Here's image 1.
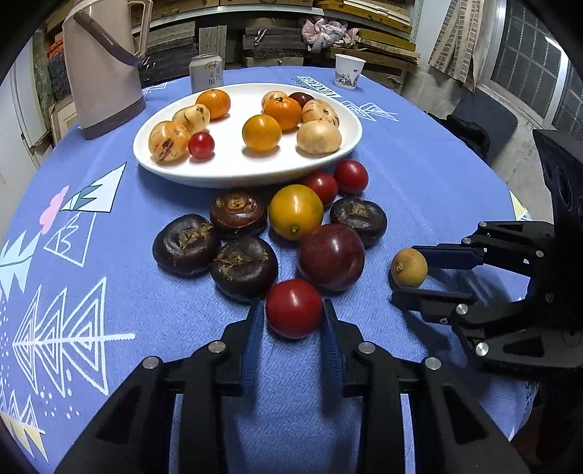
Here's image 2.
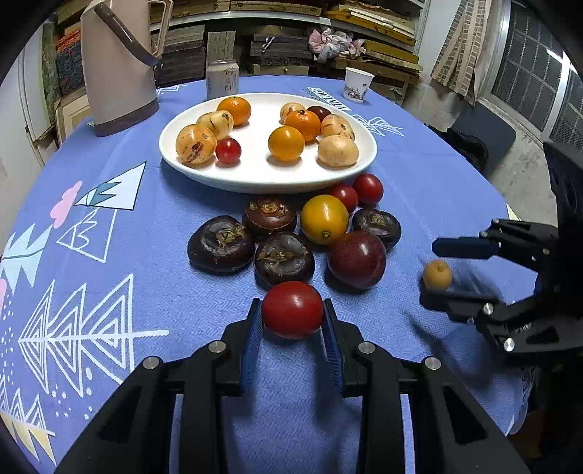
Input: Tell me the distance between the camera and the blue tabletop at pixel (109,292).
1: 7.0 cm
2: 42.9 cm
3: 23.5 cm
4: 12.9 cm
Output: 4
